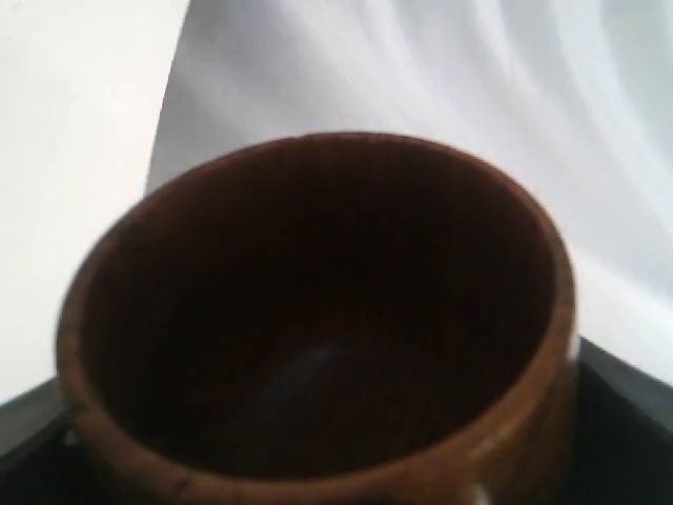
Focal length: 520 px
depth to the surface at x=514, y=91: 698 millimeters.
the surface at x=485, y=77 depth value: 702 millimeters.
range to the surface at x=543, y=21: 702 millimeters.
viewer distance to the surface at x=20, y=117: 314 millimeters.
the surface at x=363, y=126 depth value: 700 millimeters.
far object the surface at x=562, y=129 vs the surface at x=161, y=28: The surface at x=562, y=129.
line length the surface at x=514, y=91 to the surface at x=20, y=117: 588 millimeters.
